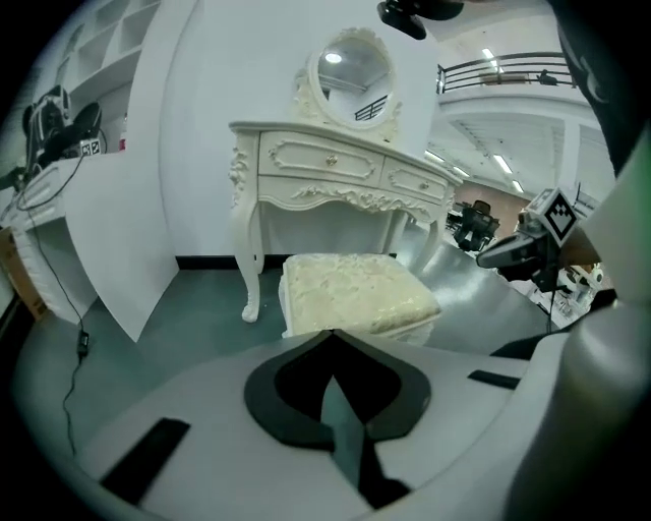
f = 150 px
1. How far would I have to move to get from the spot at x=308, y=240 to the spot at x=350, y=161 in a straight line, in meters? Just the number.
0.648
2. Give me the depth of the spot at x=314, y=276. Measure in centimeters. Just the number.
35.3
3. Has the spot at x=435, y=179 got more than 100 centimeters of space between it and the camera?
no
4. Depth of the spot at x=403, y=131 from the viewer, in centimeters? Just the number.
76.6
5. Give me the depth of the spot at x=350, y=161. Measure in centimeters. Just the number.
44.9
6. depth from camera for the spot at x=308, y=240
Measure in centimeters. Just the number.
103.2
